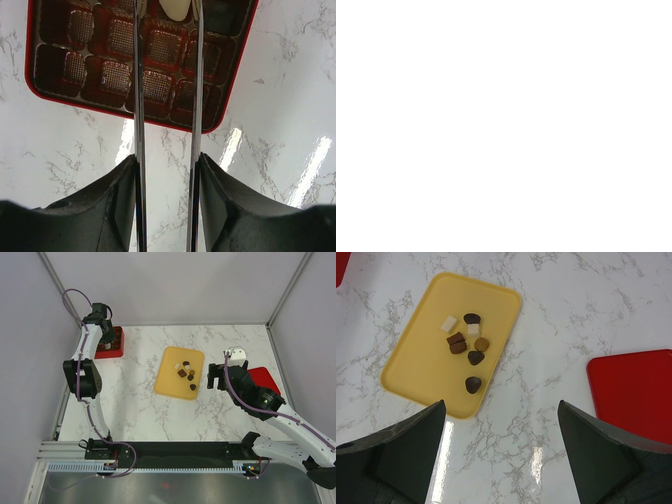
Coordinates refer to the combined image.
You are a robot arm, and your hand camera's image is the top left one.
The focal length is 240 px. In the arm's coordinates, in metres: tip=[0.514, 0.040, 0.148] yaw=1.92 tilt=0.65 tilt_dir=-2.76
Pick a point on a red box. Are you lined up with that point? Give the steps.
Red box: pixel (46, 98)
Where the gripper would land if lowered vertically: (170, 131)
Gap right in the image: about -0.113 m
Gap up in the image: about 0.032 m
Image right, in the arm's axes = (cos(yaw), sin(yaw)) = (cos(1.92), sin(1.92)) = (-0.342, 0.940)
Image up, in the arm's axes = (-sin(yaw), cos(yaw)) = (-0.940, -0.342)
Move = gap right * image right + gap up * image up = -0.113 * (-0.342, 0.940) + 0.032 * (-0.940, -0.342) = (0.009, -0.117) m
New position = tip + move = (0.514, 0.040) + (0.009, -0.117) = (0.523, -0.077) m
Length of the move = sqrt(0.009^2 + (-0.117)^2) = 0.117 m
Lined up (within 0.02 m)? 0.117 >= 0.02, so no
